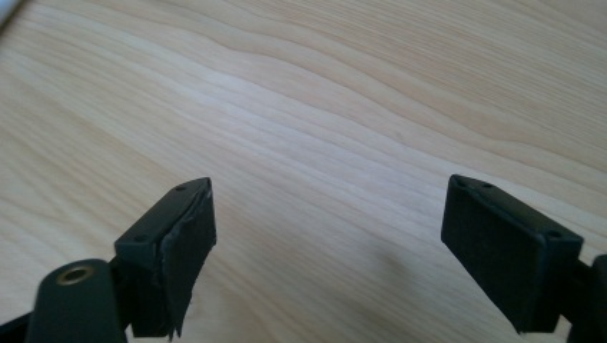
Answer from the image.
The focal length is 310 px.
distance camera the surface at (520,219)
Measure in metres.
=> around 0.068 metres
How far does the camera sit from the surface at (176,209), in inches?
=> around 2.9 inches
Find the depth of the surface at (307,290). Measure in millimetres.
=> around 117 millimetres
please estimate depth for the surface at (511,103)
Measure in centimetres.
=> around 15.3 centimetres
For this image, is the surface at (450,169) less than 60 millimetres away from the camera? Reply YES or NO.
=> NO
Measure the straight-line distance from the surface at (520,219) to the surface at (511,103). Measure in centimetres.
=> around 11.1 centimetres
